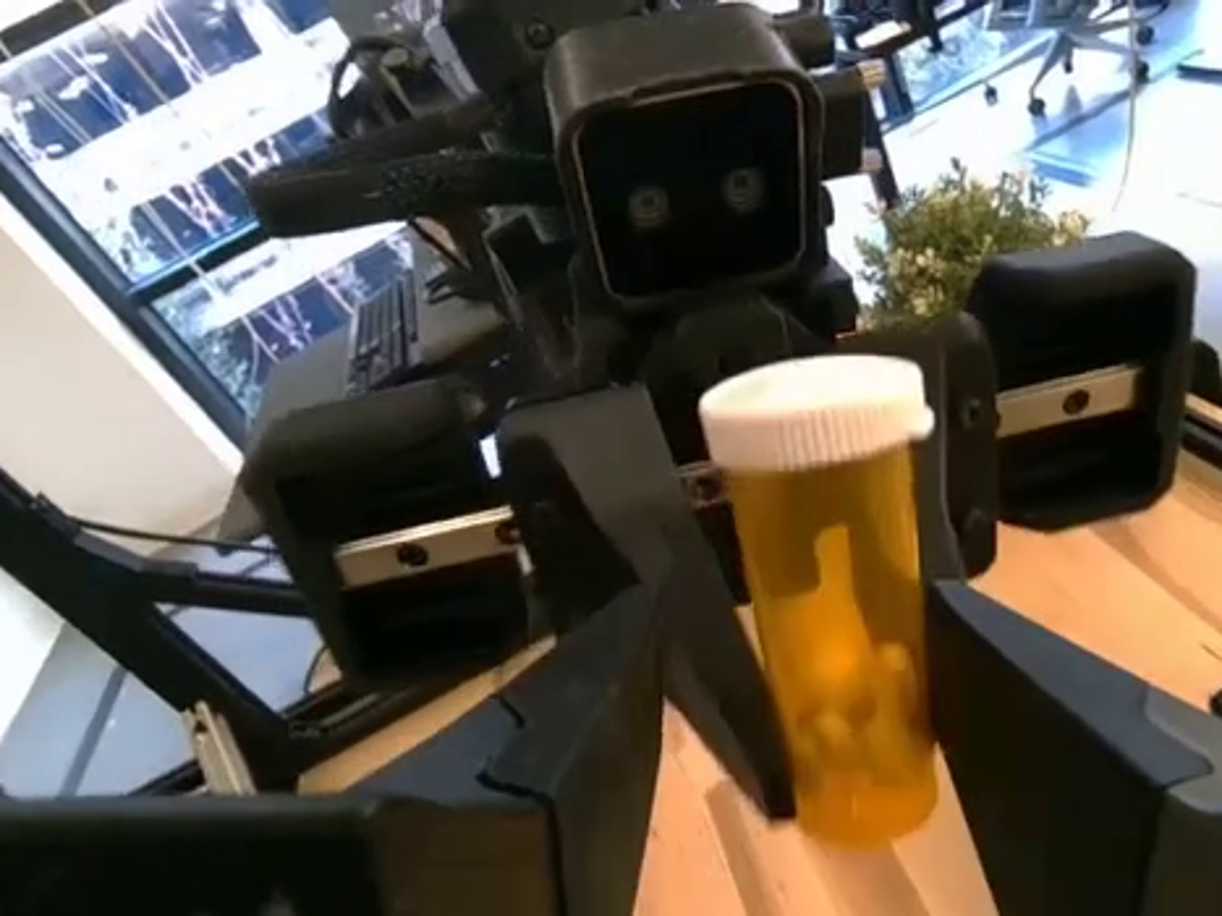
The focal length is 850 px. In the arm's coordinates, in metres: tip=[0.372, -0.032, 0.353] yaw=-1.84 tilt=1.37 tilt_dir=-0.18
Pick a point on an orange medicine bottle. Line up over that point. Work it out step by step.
Orange medicine bottle: pixel (817, 420)
Going straight down, the gripper lands at: (808, 616)
Error right in the picture ≈ 0.011 m
Error up in the picture ≈ -0.003 m
Picture right, in the arm's axes = (cos(yaw), sin(yaw)) = (cos(-1.84), sin(-1.84)) = (-0.266, -0.964)
Picture up, in the arm's axes = (-sin(yaw), cos(yaw)) = (0.964, -0.266)
Move = error right × picture right + error up × picture up = 0.011 × (-0.266, -0.964) + (-0.003) × (0.964, -0.266) = (-0.006, -0.010) m
Goal = tip + move = (0.372, -0.032) + (-0.006, -0.010) = (0.366, -0.042) m
Distance to move = √((-0.006)² + (-0.010)²) = 0.012 m
Lined up before the move (within 0.02 m)? 0.012 < 0.02, so yes
